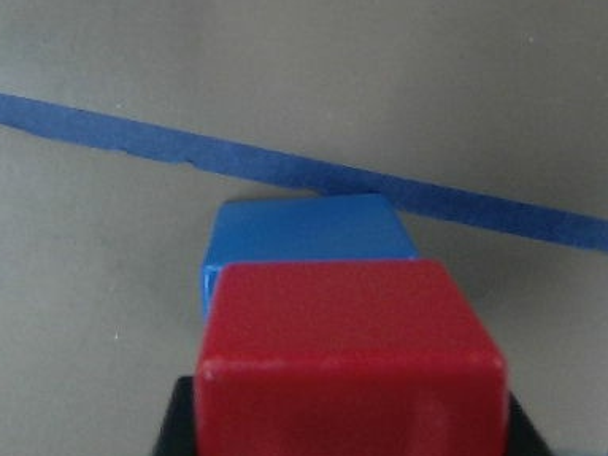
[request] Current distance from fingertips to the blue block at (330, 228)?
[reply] 5 cm.
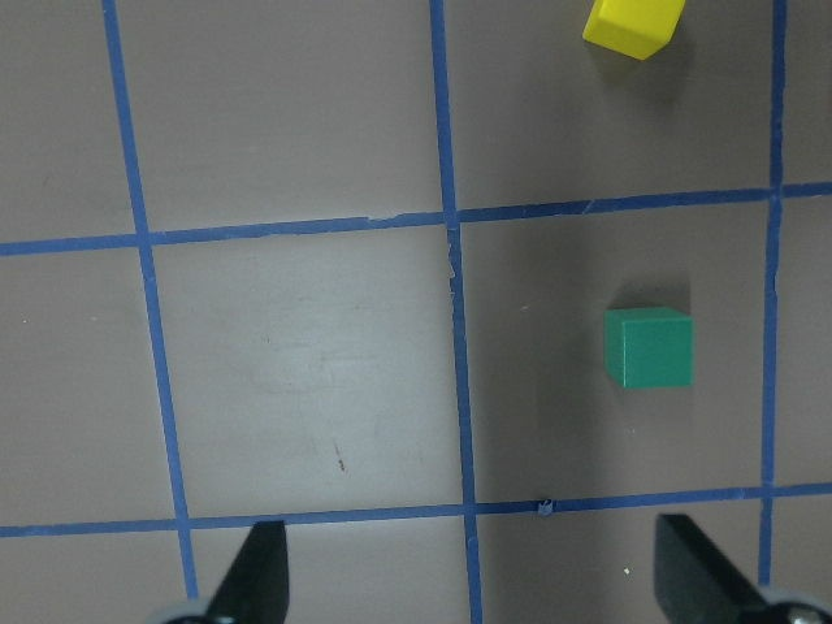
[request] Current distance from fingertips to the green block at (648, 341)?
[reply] 30 cm.
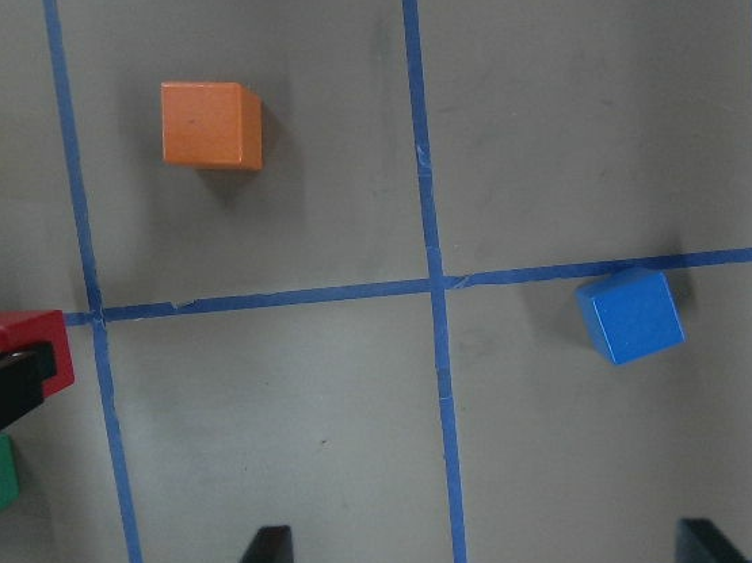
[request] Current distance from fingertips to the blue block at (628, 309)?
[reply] 27 cm.
